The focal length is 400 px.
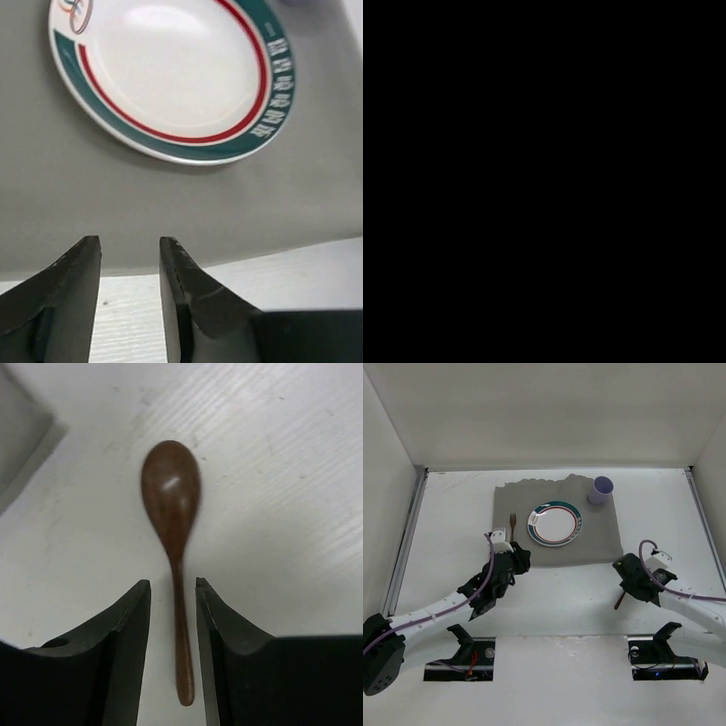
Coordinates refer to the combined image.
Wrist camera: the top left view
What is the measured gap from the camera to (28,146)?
25.3cm

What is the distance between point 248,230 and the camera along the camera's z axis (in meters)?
0.317

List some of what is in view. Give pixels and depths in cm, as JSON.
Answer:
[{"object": "plate", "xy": [171, 51], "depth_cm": 32.8}]

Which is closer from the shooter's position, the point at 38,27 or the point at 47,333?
the point at 47,333

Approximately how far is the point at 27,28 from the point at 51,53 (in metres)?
0.024

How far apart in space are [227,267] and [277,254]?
5.0 cm

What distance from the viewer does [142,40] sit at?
31.9cm

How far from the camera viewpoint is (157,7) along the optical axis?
336 mm

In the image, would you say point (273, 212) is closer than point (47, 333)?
No

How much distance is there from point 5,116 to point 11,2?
3.53 inches

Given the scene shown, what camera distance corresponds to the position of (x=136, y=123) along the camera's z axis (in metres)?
0.285

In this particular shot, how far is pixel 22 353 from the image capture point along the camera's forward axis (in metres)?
0.061

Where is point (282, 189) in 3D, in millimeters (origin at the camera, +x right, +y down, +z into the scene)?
(85, 7, 347)

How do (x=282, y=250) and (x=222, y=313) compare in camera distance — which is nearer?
(x=222, y=313)

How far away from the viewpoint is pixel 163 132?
29.4 cm

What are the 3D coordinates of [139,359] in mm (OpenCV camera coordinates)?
(-27, 112, 247)

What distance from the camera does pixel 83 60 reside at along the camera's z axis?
0.285 m

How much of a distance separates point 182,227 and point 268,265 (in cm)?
8.1
